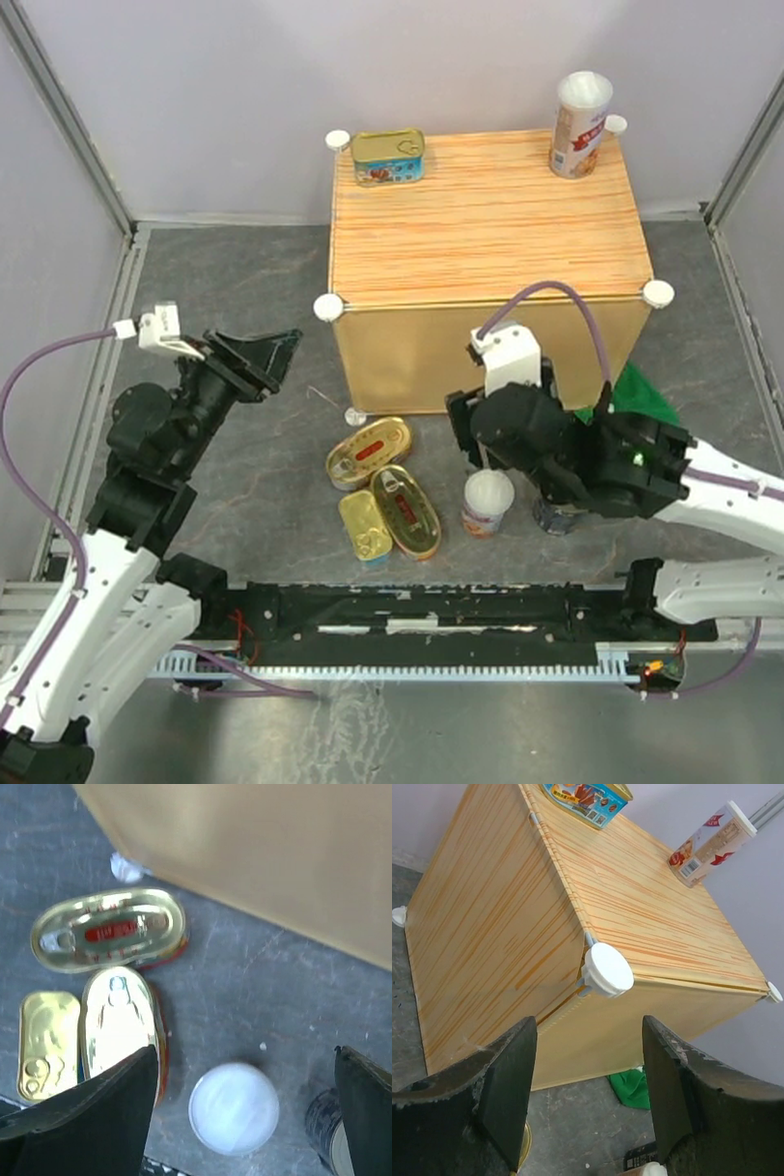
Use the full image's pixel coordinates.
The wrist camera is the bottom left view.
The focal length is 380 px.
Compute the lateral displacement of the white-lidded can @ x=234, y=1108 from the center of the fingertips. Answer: Left by 9 mm
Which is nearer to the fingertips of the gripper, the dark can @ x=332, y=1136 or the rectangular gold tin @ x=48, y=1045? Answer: The dark can
